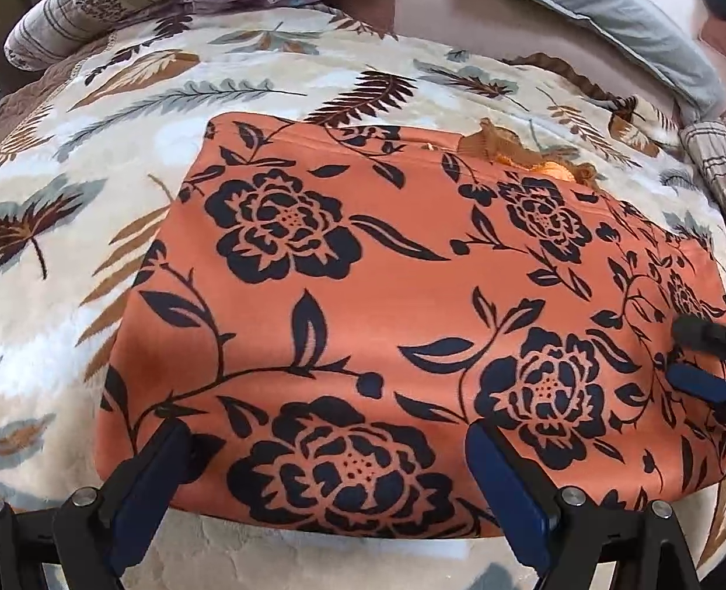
> how far away is the orange garment at (386, 301) from the camera in this shot
15.1 centimetres
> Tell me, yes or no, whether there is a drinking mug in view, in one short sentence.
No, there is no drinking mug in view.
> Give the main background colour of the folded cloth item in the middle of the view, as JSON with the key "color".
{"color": "orange"}
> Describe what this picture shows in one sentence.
A folded orange cloth item with a dark floral print lies on a cream bedspread patterned with leaves, with gripper fingers visible at the edges of the view.
